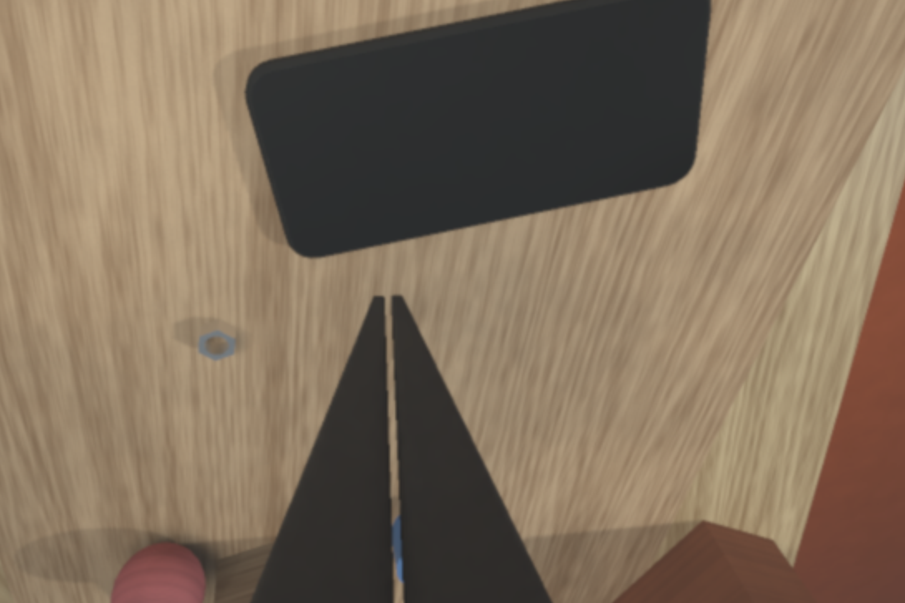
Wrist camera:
Need to align with the ball at (158, 588): what's my horizontal and vertical correction? Tell me briefly.
Just 9.4 cm left and 18.8 cm down.

Tell me if the tool tip is pointed at point (432, 70) with no more than 1 cm of miss. (yes/no)
No.

hand lined up w/ the phone at (484, 117) to within 2 cm? (yes/no)
No.

What distance along the pointing axis separates the jaws from the nut at (216, 348)? Tell me briefly.
Approximately 10.0 cm.

From the tips of the fingers, how far forward along the approach axis is the phone at (484, 117)? Tell me briefly.
9.7 cm from the fingertips.

Does the nut at (216, 348) appear on the left or right relative to the tool tip? Answer in a sentence.
For the nut at (216, 348), it's left.

camera view, up or down, to get the fingers pointed at the nut at (216, 348)
Answer in a sentence.
Head down to aim at the nut at (216, 348).

